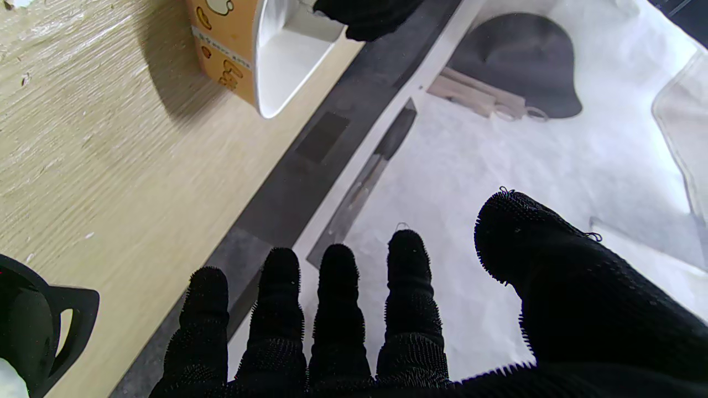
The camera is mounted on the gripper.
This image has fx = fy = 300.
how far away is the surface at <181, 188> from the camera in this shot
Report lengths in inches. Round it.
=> That's 11 in.
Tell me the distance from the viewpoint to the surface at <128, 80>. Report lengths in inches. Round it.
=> It's about 7 in away.
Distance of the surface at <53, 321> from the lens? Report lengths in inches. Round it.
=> 6 in from the camera.
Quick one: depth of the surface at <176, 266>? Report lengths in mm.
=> It's 346 mm away.
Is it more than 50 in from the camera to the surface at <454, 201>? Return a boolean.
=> False
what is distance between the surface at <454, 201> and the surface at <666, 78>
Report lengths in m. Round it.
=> Estimated: 0.74 m.
